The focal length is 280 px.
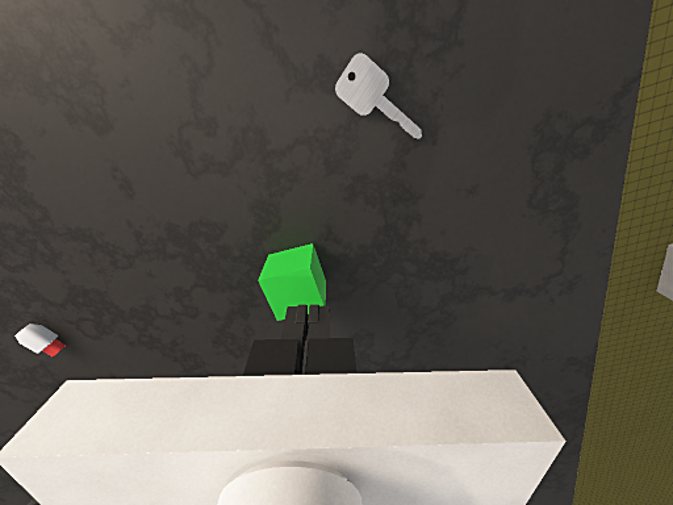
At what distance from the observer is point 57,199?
17.7cm

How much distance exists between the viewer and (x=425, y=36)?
0.464ft

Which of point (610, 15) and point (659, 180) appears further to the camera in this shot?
point (659, 180)

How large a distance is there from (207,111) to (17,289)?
20.0 cm

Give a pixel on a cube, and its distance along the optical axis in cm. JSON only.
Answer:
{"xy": [293, 280], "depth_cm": 16.9}

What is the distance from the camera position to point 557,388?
0.27 meters

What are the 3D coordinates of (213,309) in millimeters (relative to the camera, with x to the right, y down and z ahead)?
(-95, 44, 219)

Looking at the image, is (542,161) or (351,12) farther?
(542,161)

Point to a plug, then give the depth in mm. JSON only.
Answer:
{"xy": [40, 339], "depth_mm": 217}

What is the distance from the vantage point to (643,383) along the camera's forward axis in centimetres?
149.0

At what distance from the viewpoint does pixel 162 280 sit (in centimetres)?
20.6

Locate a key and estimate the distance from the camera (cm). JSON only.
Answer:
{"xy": [371, 92], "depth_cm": 14.9}

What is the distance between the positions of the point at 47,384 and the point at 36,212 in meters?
0.18

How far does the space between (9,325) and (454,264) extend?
34.4 centimetres

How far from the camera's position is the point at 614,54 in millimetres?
146

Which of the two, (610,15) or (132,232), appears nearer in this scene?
(610,15)

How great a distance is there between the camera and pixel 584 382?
0.872 ft

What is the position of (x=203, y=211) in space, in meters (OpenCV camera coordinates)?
(-0.085, -0.026, 0.182)

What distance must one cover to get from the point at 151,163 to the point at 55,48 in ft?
0.21

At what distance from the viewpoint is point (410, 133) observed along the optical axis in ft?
0.52
